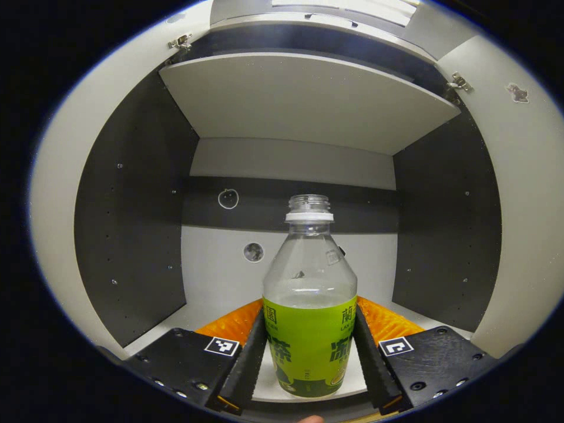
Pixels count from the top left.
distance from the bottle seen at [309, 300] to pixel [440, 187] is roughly 317 mm
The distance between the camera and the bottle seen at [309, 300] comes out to 90 mm.
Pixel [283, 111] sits 284 mm from the camera.
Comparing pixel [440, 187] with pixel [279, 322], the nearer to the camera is pixel [279, 322].
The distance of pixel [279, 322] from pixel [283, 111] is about 331 mm.
